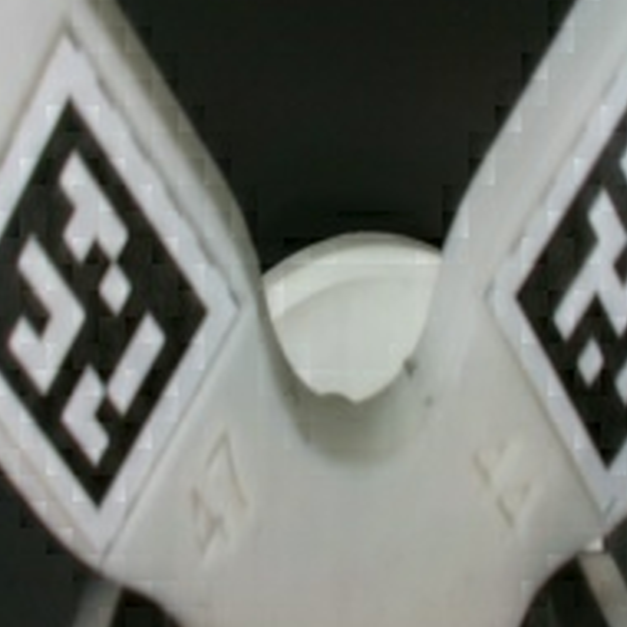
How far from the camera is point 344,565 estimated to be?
0.07 metres

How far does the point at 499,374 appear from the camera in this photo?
0.07m

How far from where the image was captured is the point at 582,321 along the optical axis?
2.49 inches

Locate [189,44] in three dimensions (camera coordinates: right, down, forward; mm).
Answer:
(-44, -53, 184)

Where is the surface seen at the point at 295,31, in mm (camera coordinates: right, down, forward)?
(-7, -57, 188)

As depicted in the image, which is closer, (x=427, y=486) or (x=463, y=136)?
(x=427, y=486)

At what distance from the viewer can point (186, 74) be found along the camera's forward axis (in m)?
0.19

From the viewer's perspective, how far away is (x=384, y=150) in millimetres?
198

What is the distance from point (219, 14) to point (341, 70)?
45 mm

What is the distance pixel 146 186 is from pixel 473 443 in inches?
1.72

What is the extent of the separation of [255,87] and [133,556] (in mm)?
138

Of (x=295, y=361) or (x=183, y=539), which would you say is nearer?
(x=183, y=539)

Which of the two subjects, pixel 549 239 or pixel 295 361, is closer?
pixel 549 239

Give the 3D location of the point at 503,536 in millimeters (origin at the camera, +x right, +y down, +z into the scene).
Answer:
(26, 17, 71)

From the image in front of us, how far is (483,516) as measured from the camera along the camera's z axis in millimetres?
70

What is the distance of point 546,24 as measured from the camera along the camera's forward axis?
0.20 metres

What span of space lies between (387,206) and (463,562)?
0.14 metres

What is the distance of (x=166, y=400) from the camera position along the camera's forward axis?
0.203 feet

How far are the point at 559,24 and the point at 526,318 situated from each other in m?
0.17

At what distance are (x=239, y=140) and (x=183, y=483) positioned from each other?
135 millimetres

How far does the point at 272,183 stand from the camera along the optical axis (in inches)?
7.65
